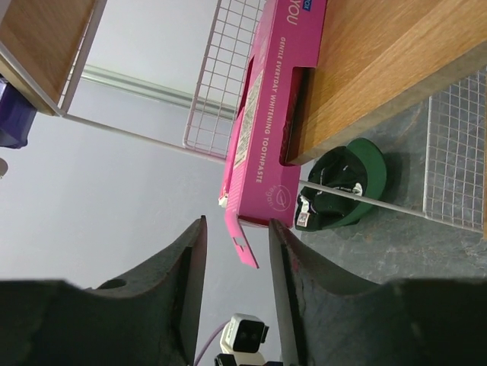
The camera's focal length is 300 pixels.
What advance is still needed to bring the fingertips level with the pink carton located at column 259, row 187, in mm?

Approx. 26 millimeters.

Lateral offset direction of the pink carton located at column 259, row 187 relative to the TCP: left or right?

Right.

